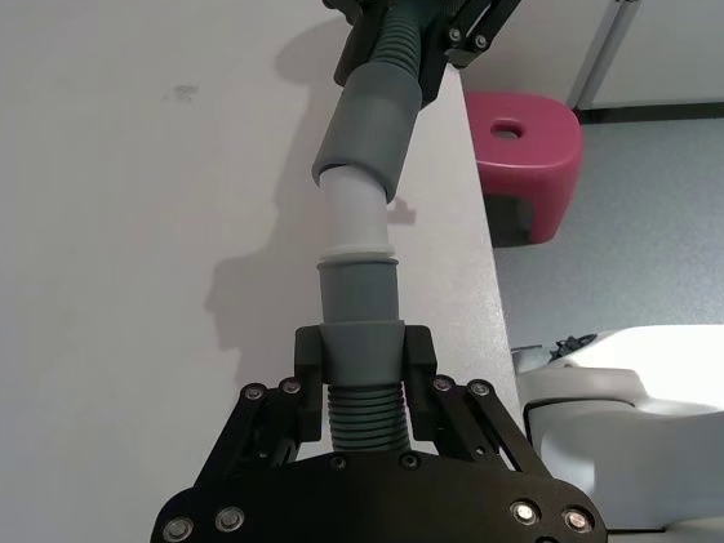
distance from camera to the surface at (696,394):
36.0 in
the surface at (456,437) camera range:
5.7 in
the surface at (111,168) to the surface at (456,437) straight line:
12.6 in
